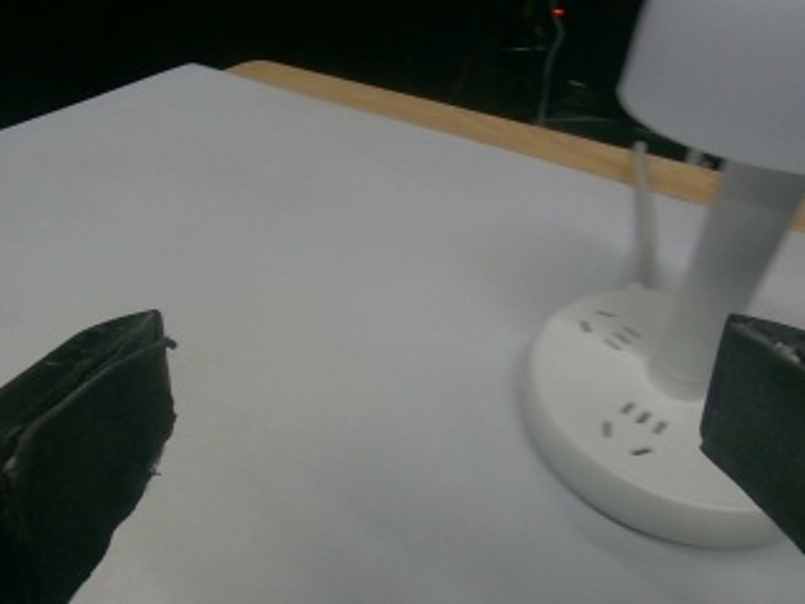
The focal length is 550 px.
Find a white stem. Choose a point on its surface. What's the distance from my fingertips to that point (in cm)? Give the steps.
Where the fingertips would meet: pixel (422, 333), depth: about 11.2 cm
White stem: pixel (763, 195), depth: about 15.7 cm
Forward = object depth - fingertip depth = 15.7 - 11.2 = 4.5 cm
Right of the fingertips: about 10.2 cm
Down from the fingertips: about -3.7 cm
Distance = sqrt(forward^2 + right^2 + down^2) = sqrt(4.5^2 + 10.2^2 + (-3.7)^2) = 11.7 cm
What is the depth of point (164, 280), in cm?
33.0
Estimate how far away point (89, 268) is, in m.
0.344
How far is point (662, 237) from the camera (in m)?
0.342
